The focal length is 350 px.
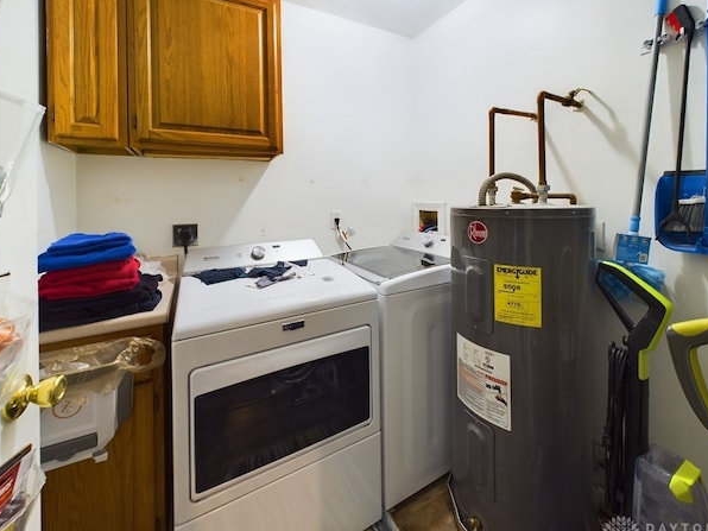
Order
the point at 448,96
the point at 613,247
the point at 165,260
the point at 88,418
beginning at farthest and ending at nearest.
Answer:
the point at 448,96 → the point at 165,260 → the point at 613,247 → the point at 88,418

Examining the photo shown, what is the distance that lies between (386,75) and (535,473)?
225 cm

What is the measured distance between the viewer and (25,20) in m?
0.74

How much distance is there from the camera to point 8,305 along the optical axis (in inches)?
19.0

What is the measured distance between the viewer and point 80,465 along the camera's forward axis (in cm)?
104

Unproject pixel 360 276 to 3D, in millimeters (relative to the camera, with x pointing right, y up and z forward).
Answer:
(31, -46, 1530)

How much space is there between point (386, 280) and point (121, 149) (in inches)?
47.9

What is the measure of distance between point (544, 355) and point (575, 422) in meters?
0.25

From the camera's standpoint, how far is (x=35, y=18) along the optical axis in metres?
1.10

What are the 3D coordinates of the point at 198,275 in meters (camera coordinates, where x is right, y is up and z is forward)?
(-0.66, -0.04, 1.52)

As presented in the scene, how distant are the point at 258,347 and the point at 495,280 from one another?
78 centimetres

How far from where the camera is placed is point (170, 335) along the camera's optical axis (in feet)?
3.57

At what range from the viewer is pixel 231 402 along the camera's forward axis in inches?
43.0

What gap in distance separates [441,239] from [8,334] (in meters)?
1.73

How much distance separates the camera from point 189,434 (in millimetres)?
1028

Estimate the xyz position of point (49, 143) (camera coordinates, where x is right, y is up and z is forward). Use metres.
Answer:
(-1.09, 0.44, 1.29)

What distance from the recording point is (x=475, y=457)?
125cm

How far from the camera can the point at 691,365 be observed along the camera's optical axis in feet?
2.37

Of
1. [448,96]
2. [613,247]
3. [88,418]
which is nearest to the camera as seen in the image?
[88,418]

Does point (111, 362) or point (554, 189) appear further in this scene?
point (554, 189)

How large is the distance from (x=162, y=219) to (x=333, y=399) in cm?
121

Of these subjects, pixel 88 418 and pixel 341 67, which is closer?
pixel 88 418

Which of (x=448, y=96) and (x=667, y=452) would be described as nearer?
(x=667, y=452)
